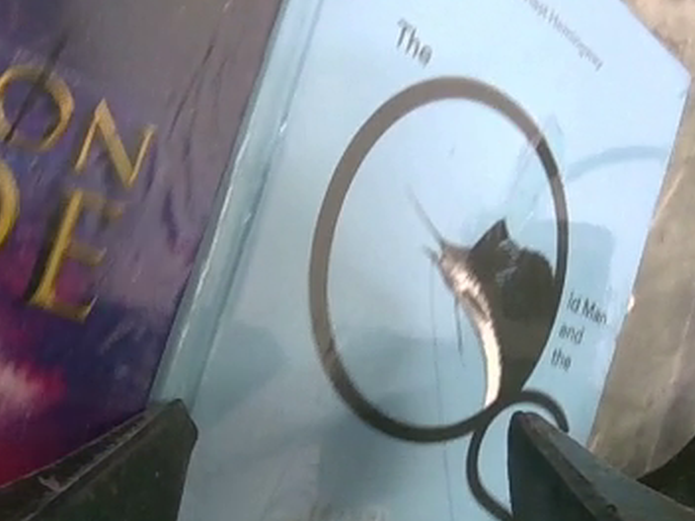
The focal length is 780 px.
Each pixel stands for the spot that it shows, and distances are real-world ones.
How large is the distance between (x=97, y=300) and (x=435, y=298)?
88mm

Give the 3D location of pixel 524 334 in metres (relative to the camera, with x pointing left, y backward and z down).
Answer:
(-0.050, -0.214, 0.021)

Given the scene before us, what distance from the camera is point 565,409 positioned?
0.230m

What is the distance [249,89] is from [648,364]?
0.670 ft

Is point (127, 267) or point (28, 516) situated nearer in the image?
point (28, 516)

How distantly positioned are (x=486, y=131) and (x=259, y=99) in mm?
68

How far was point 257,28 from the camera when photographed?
145 millimetres

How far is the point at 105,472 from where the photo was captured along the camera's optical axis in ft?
0.352

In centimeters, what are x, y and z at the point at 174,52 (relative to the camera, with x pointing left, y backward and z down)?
(2.9, -13.6, -3.5)

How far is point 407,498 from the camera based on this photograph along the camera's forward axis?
192 millimetres

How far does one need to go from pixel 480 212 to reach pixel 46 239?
0.111 m

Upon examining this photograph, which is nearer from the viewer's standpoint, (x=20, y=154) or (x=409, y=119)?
(x=20, y=154)

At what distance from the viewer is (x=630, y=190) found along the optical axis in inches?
9.44

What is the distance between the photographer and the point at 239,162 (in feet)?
0.496

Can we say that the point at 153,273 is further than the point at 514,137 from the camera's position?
No

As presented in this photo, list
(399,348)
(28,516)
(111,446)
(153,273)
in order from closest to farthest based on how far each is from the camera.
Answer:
(28,516), (111,446), (153,273), (399,348)

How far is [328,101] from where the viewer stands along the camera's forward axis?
6.51 inches

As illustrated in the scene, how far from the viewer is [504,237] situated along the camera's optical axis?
0.673 ft

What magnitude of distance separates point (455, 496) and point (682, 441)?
0.505 ft

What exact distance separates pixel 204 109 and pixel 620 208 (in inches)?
5.77

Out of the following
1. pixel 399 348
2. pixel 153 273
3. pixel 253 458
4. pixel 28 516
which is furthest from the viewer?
pixel 399 348

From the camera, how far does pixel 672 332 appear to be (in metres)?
0.295

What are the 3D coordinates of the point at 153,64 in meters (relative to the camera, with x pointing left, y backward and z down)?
(0.032, -0.133, -0.032)
